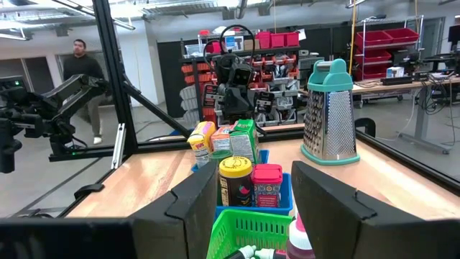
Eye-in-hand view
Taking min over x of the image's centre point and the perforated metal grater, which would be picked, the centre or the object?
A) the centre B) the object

A) the centre

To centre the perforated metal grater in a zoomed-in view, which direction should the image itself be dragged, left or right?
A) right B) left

B) left

